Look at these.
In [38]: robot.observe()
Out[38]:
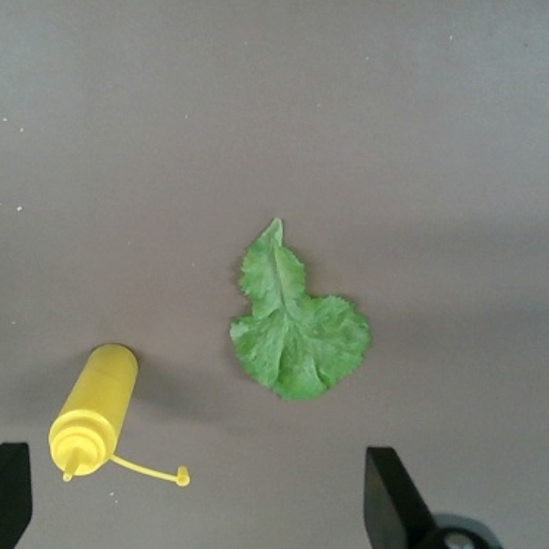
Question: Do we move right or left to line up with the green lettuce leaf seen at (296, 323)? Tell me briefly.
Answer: I'm going with right.

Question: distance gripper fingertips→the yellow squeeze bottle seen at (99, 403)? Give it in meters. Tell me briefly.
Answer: About 0.270 metres straight-line.

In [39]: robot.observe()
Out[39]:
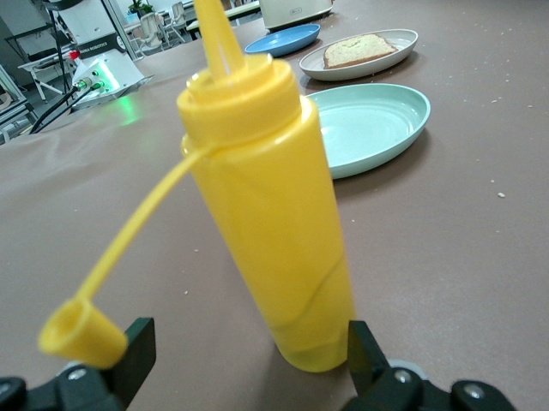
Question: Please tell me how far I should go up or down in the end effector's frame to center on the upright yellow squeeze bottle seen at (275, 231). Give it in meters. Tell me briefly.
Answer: Roughly 0.058 metres up.

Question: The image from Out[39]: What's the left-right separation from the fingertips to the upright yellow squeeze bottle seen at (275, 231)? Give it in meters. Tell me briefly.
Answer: I'd say 0.010 metres right.

